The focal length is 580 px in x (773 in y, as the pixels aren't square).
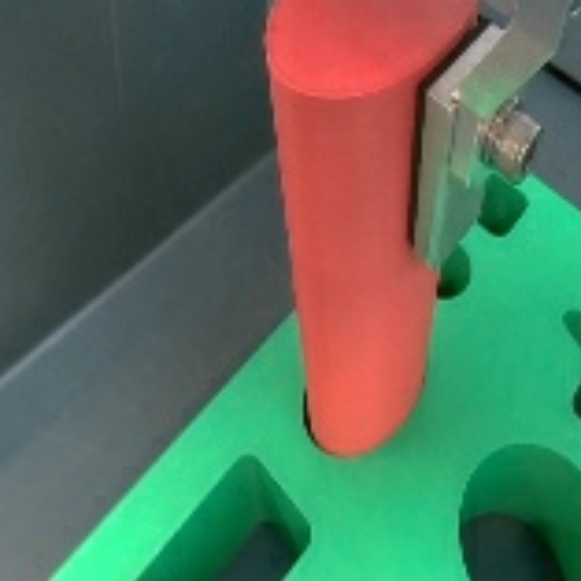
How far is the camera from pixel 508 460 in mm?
204

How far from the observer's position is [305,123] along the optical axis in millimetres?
108

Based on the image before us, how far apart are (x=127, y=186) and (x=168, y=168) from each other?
22 mm

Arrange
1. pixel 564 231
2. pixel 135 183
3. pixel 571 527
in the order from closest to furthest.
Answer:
pixel 571 527, pixel 564 231, pixel 135 183

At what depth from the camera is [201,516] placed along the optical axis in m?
0.200

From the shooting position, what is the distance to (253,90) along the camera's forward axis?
318 mm

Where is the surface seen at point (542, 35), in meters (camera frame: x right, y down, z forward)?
(0.044, -0.034, 0.097)

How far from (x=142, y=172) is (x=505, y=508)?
0.205 metres

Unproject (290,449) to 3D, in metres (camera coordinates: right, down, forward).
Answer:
(0.000, 0.042, 0.202)

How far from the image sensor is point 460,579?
178 mm

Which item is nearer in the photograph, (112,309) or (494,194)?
(494,194)

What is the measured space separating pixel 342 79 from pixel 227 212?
224 millimetres

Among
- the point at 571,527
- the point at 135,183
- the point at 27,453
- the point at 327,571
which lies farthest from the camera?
the point at 135,183

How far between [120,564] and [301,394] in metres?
0.073

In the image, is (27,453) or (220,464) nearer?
(220,464)

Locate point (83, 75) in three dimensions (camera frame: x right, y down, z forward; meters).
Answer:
(-0.089, -0.070, 0.259)

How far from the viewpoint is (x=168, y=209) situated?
1.011 ft

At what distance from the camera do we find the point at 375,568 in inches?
7.14

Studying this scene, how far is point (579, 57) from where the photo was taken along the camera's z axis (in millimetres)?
352

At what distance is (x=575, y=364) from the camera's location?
0.689ft

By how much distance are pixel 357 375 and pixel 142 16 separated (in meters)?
0.176

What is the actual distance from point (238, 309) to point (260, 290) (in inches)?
0.53

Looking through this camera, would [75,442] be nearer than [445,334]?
No
